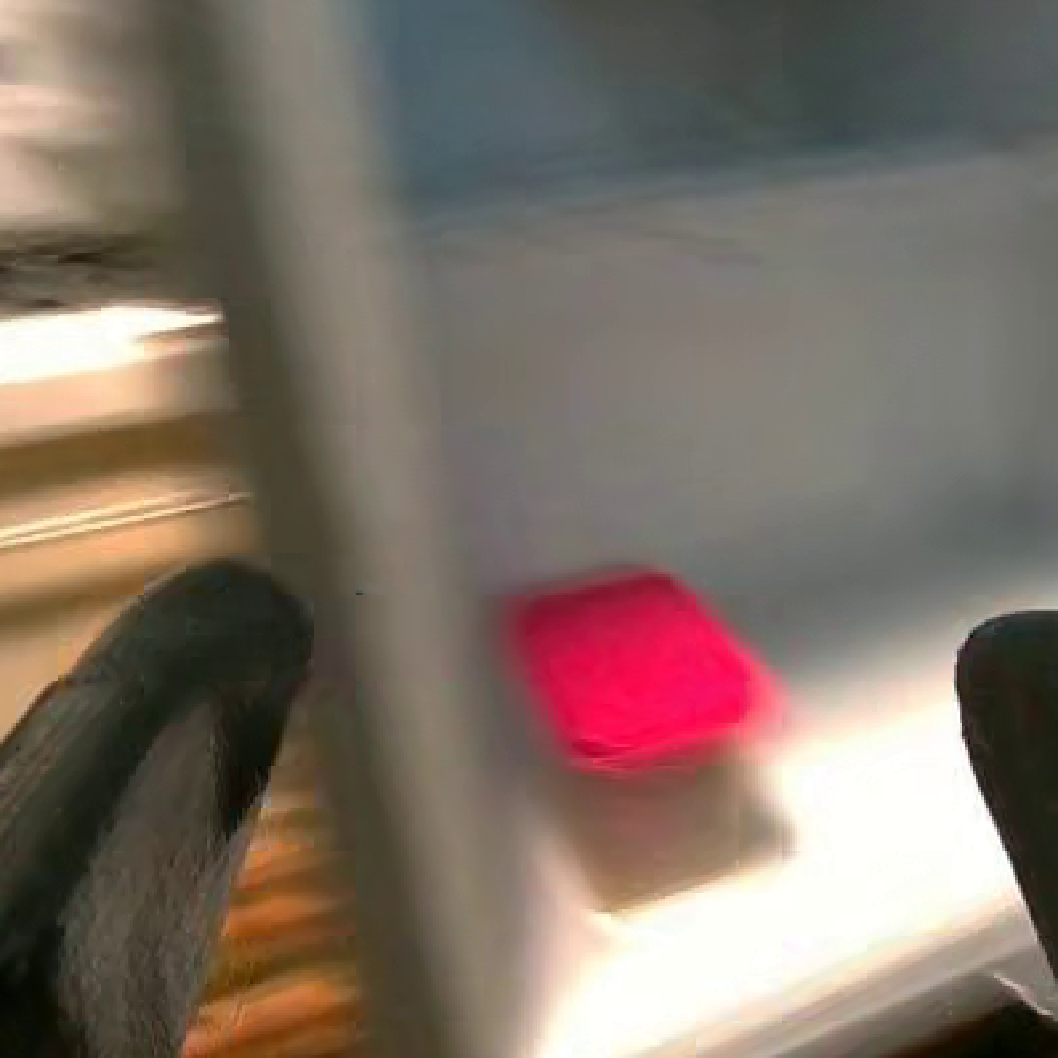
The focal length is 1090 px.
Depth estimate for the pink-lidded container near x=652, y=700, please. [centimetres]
30.2 cm
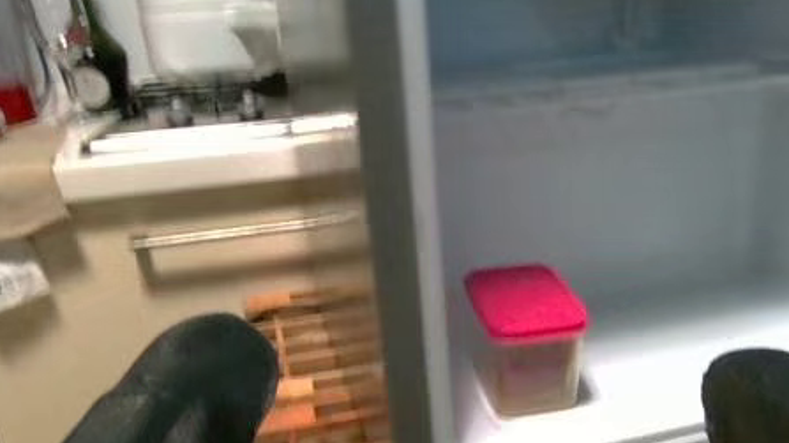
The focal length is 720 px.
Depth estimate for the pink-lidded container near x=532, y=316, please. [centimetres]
43.7 cm
